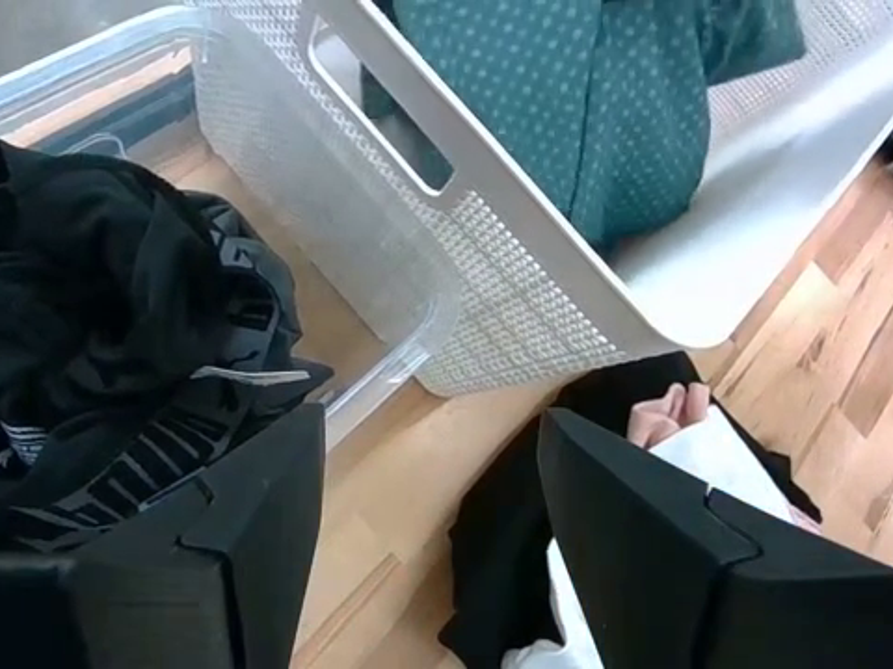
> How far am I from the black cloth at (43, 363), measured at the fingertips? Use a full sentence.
The black cloth at (43, 363) lies roughly 156 mm from the fingertips.
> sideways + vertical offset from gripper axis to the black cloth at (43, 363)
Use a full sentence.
Aligning the claw with the black cloth at (43, 363) in the tool frame takes 125 mm left and 21 mm down.
